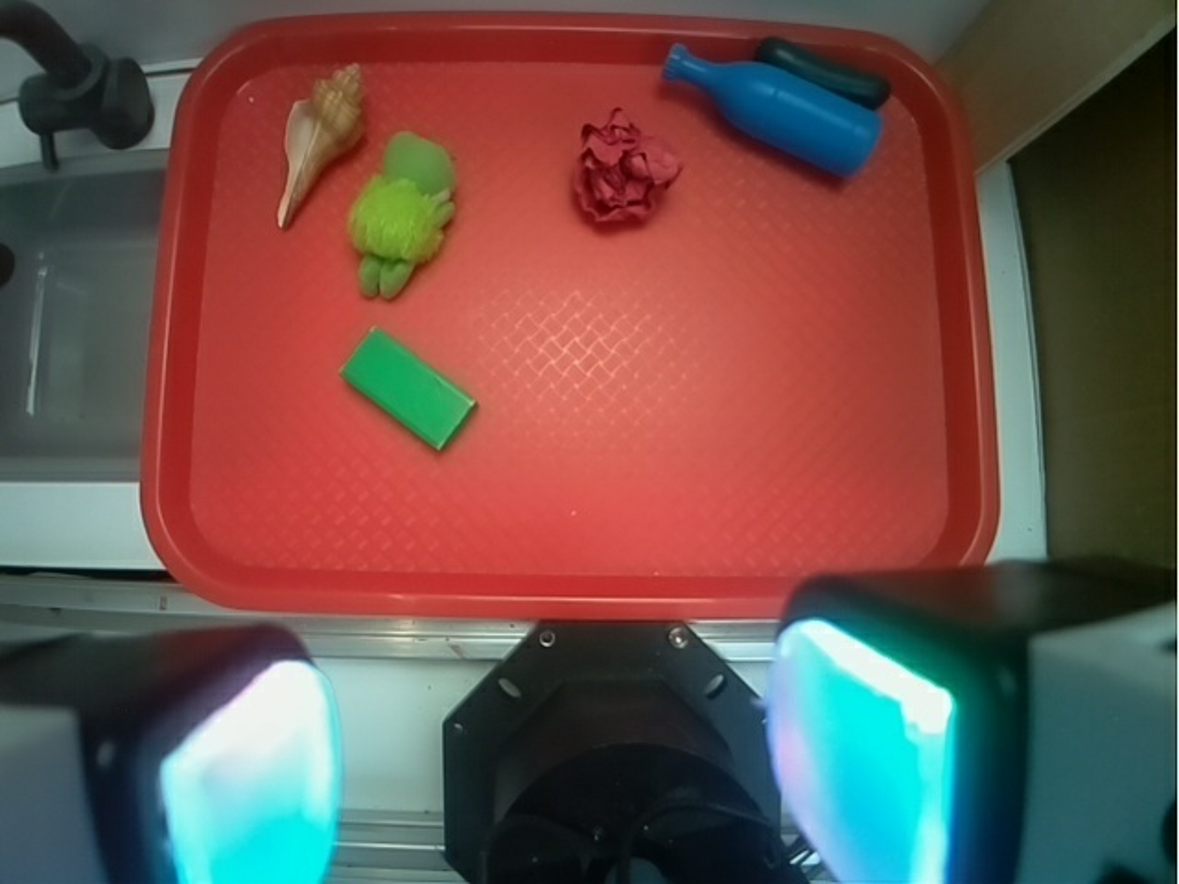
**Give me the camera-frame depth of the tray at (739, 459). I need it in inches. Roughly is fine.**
12 inches

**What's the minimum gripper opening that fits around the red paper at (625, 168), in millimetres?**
47 millimetres

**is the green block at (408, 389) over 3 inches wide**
no

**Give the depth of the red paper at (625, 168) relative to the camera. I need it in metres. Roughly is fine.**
0.29 metres

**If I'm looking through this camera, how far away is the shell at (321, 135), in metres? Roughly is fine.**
0.29 metres

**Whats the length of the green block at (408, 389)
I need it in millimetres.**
65 millimetres

